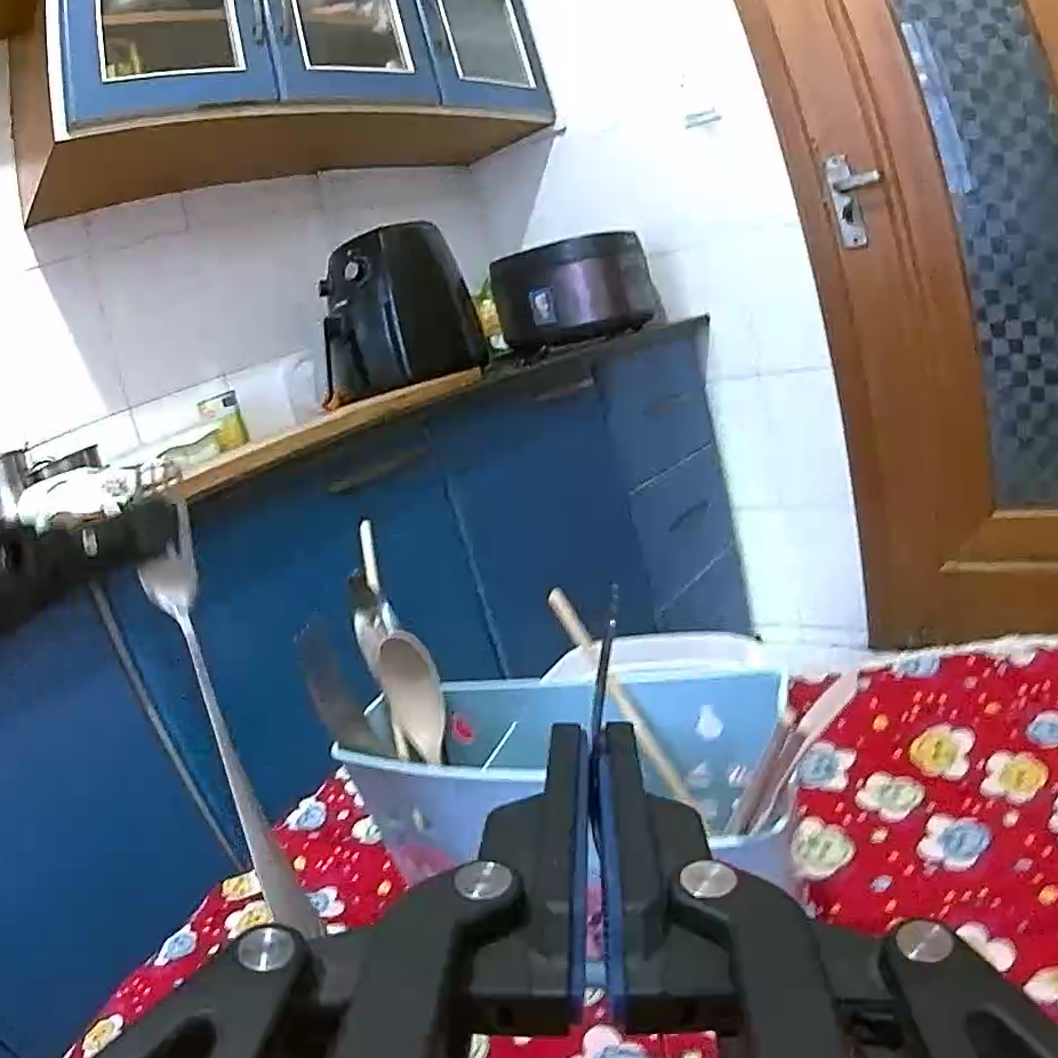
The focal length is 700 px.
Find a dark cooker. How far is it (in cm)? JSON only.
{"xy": [576, 287], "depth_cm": 124.7}
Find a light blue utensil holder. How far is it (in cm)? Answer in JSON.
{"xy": [413, 801], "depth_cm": 27.6}
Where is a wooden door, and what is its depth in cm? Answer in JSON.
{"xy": [982, 229], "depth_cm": 102.4}
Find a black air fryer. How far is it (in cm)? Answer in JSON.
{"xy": [393, 309], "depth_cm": 103.9}
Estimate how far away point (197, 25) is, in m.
0.71
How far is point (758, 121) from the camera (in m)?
1.17
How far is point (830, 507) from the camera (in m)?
1.48
